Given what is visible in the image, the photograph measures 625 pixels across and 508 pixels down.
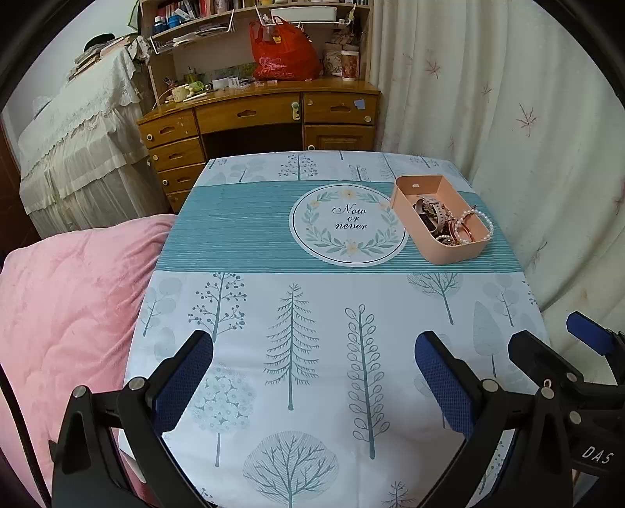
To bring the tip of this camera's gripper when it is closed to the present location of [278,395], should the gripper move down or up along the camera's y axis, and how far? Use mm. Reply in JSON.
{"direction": "down", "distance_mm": 110}

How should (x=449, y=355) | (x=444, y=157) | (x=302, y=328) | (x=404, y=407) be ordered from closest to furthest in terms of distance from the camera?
(x=449, y=355)
(x=404, y=407)
(x=302, y=328)
(x=444, y=157)

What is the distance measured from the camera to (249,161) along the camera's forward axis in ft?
1.746

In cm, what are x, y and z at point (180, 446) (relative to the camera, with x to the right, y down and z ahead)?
(-15.4, 21.3, 19.0)

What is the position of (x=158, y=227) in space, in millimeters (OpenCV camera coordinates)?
(-442, -108, 587)

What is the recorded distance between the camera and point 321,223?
39.5cm

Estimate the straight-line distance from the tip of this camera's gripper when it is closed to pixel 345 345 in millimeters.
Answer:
160

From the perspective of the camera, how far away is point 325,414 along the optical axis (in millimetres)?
224

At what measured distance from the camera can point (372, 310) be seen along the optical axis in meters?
0.299

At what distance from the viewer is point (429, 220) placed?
366 mm

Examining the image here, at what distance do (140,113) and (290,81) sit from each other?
0.842 m

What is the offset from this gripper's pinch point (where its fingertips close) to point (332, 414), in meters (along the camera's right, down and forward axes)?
(0.023, 0.127, 0.093)

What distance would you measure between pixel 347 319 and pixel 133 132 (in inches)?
54.89

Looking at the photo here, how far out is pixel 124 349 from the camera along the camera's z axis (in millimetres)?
396

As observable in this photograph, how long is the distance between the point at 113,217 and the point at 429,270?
1.659m

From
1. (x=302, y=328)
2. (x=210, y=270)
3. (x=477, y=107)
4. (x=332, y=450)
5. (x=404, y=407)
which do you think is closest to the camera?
(x=332, y=450)

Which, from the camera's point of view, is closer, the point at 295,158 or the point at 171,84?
the point at 295,158

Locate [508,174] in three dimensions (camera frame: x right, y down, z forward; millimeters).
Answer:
(400, -183, 340)

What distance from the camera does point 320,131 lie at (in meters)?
0.983

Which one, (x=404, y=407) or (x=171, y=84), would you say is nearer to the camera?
(x=404, y=407)

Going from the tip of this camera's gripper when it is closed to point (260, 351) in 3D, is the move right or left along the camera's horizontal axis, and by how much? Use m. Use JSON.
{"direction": "left", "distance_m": 0.060}

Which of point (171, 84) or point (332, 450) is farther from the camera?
point (171, 84)

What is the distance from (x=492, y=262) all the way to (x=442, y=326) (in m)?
0.183

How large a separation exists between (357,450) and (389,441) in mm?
37

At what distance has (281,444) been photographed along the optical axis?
20.4 centimetres

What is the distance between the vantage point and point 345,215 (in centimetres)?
40.6

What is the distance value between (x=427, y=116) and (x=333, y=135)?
0.492 meters
